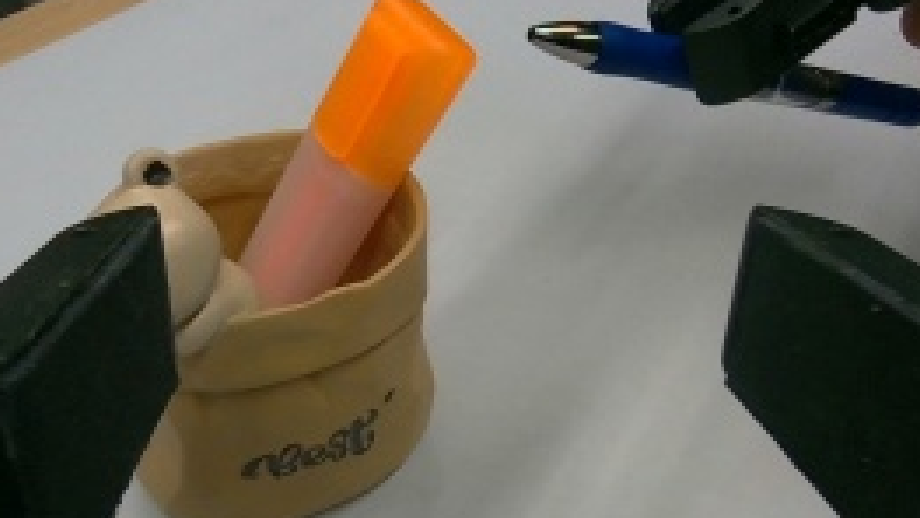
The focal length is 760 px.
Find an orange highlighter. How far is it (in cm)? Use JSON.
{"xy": [404, 71], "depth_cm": 15.8}
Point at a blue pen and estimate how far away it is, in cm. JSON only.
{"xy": [613, 50], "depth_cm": 17.0}
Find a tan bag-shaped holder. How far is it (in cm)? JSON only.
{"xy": [299, 407], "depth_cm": 16.8}
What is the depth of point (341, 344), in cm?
16.1
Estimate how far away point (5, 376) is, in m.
0.068
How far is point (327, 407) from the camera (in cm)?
17.1
